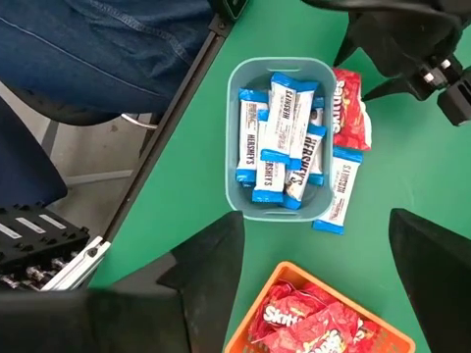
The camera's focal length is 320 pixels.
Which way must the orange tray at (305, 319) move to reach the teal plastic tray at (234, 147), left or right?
Left
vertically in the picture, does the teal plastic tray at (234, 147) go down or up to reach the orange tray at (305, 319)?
Down
